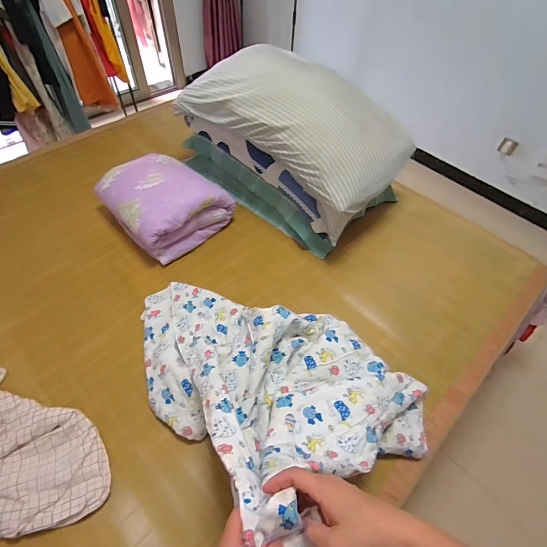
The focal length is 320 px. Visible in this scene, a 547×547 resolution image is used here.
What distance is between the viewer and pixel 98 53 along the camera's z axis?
1.57 meters

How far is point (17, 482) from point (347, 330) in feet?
2.54

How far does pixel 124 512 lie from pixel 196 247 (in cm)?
70.5

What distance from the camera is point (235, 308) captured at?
90.6cm

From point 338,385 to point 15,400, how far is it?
0.72 meters

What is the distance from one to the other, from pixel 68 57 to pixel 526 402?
3.02 metres

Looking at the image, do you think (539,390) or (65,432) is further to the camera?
(539,390)

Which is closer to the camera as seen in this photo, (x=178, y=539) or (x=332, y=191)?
(x=178, y=539)

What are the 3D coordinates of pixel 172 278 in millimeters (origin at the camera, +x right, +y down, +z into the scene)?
(-311, 16, 1003)

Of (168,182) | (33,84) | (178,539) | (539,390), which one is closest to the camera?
(178,539)

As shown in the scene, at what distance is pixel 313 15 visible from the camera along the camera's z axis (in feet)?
7.28

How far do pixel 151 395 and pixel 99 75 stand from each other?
1.65 meters

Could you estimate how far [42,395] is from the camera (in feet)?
2.50

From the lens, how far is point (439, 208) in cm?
125.1

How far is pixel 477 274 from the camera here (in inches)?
42.12

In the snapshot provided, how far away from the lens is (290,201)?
1.04 meters

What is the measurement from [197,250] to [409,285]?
0.70 metres

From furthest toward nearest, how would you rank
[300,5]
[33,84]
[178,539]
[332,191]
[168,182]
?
[300,5] → [33,84] → [168,182] → [332,191] → [178,539]

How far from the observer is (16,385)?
77.1 centimetres

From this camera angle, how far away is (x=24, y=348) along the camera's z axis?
2.752ft

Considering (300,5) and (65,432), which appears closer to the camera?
(65,432)

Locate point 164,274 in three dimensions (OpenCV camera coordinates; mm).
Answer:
(-338, 4, 1006)

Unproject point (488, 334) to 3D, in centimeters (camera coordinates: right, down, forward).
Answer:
(61.7, 17.5, 93.0)
